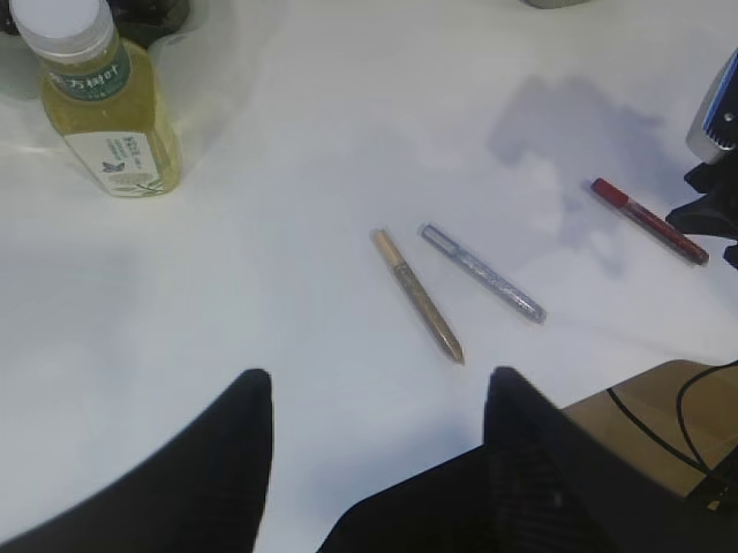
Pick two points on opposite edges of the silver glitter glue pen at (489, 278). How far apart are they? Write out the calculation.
Actual span ≈ 13.1 cm
Opposite edges: (422, 227), (544, 319)
Span in the image = √((544 - 422)² + (319 - 227)²) = 153 px
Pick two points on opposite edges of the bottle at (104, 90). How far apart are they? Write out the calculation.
Actual span ≈ 6.0 cm
Opposite edges: (47, 110), (153, 74)
Span in the image = √((153 - 47)² + (110 - 74)²) = 112 px
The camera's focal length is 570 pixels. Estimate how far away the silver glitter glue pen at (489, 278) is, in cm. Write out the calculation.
Depth = focal length · actual span / span in the image = 570 · 13.1 / 153 = 48.8 cm
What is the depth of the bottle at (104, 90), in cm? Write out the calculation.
Depth = focal length · actual span / span in the image = 570 · 6.0 / 112 = 30.5 cm
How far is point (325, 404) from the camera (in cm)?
44.1
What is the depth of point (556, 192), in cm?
51.9
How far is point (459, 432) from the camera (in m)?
0.458
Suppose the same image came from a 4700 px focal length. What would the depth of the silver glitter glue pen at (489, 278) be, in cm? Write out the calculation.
Depth = focal length · actual span / span in the image = 4700 · 13.1 / 153 = 402.4 cm
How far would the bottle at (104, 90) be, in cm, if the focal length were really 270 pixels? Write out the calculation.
Depth = focal length · actual span / span in the image = 270 · 6.0 / 112 = 14.5 cm
